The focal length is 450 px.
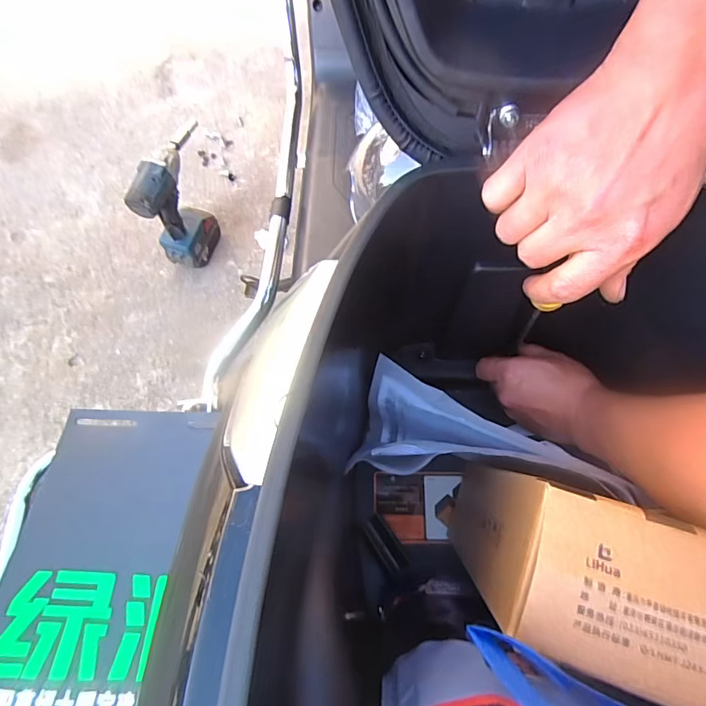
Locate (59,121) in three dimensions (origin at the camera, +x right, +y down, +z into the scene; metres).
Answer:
(-0.699, -0.550, 1.067)

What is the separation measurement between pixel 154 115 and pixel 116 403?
0.695 meters

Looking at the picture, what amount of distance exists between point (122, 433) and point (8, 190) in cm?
91.7

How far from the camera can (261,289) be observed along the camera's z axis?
610mm

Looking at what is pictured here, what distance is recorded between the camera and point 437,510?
47.5 centimetres

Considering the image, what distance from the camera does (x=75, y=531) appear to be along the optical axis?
40.9 cm

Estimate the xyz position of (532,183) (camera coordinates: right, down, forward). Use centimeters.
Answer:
(10.1, -9.5, 25.0)

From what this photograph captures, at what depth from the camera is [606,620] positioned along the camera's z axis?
8.24 inches

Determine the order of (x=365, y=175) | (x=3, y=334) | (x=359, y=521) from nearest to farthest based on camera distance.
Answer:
(x=359, y=521), (x=365, y=175), (x=3, y=334)

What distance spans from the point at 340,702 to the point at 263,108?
115.7cm

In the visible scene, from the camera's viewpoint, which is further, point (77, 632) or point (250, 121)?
point (250, 121)

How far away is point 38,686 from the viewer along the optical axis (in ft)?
1.169

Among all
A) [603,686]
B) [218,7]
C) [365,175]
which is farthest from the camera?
[218,7]

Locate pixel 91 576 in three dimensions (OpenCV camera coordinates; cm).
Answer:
(-23.1, 19.8, 39.6)

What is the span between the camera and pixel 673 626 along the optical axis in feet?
0.674

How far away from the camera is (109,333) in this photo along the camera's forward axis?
3.026ft

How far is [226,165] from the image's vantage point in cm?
103.4

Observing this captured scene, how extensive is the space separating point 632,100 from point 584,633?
0.856 ft

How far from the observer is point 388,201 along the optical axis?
267 millimetres

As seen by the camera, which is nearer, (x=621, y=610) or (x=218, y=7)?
(x=621, y=610)

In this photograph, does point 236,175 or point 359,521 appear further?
point 236,175

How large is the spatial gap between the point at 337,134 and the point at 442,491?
1.669 ft

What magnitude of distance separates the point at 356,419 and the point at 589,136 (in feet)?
1.077
